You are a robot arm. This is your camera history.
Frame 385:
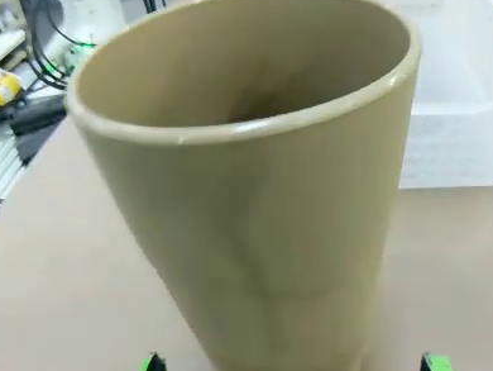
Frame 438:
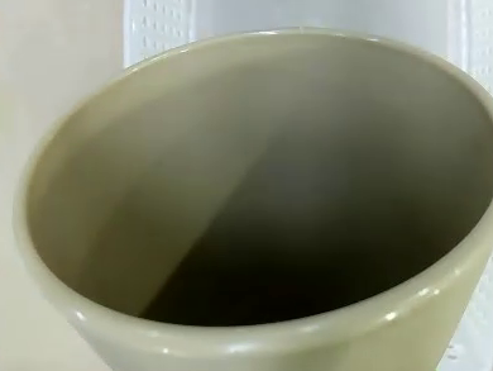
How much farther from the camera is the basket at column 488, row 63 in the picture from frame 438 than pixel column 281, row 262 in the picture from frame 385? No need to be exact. 7 inches.
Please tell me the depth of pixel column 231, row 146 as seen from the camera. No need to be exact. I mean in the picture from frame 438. Roughly 5 inches.
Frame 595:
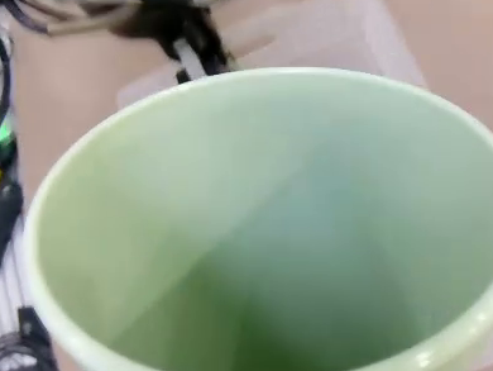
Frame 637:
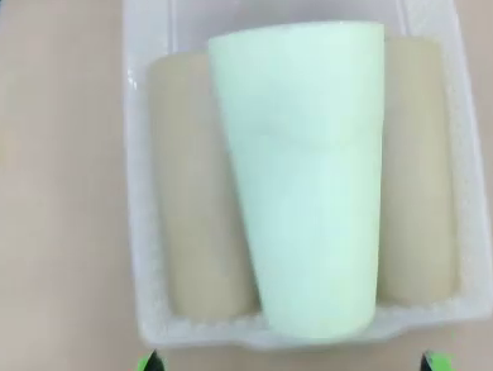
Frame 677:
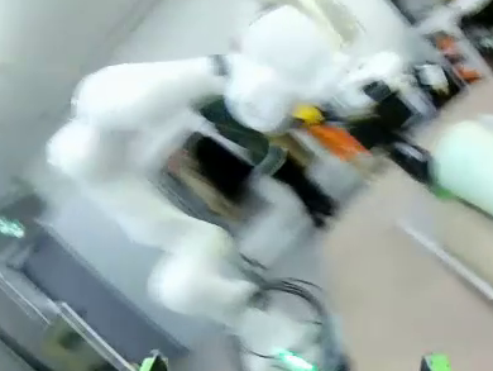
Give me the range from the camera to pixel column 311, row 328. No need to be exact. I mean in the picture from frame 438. Roughly 2 inches.
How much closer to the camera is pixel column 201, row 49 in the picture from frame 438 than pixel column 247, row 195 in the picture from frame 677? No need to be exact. 166 inches.
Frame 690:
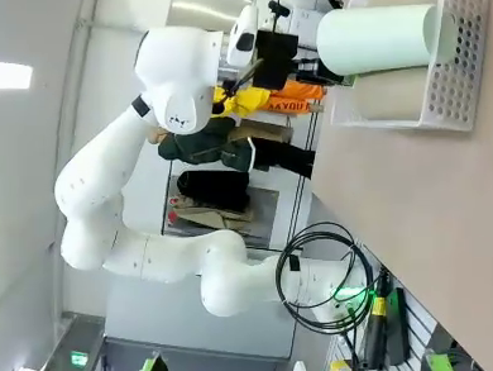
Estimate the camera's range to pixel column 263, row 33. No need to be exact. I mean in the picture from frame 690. Roughly 25 inches.
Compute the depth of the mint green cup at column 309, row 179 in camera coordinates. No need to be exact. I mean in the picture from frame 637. Roughly 8 inches.
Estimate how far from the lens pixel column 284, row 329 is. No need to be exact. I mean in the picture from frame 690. Roughly 182 inches.
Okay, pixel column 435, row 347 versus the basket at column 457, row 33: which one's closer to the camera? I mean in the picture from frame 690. The basket at column 457, row 33.
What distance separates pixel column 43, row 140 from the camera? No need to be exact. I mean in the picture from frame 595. Roughly 19 inches.
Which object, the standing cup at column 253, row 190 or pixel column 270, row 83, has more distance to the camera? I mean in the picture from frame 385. Pixel column 270, row 83.
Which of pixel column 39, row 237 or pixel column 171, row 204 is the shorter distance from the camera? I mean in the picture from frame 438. Pixel column 39, row 237.
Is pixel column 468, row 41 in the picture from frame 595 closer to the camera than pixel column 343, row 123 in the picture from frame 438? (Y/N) N.
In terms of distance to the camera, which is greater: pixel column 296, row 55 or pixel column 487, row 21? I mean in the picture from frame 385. Pixel column 487, row 21.
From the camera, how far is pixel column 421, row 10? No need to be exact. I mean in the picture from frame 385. Roughly 18 inches.
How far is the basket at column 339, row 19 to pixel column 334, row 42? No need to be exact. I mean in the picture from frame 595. Roughly 1 inch.
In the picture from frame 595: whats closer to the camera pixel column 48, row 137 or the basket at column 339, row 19 The basket at column 339, row 19.
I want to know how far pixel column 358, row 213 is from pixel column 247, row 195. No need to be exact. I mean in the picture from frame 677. Roughly 130 inches.
